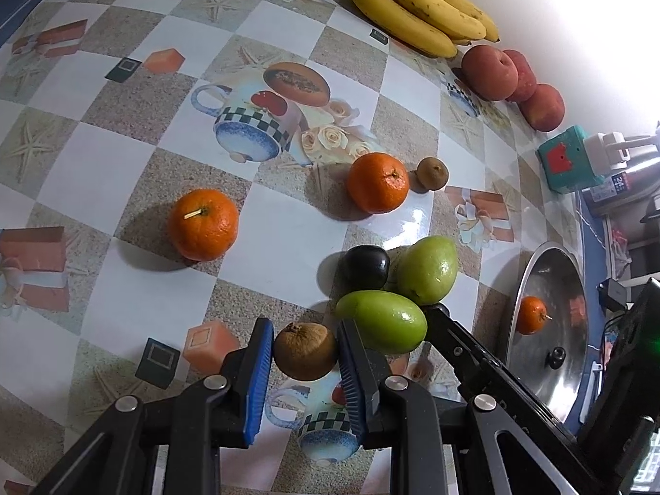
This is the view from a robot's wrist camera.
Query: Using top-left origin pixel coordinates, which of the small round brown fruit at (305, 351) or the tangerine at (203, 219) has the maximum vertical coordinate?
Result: The small round brown fruit.
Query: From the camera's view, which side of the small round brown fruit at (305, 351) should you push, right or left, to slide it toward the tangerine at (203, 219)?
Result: Right.
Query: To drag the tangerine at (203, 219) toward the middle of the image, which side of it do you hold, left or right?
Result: Right.
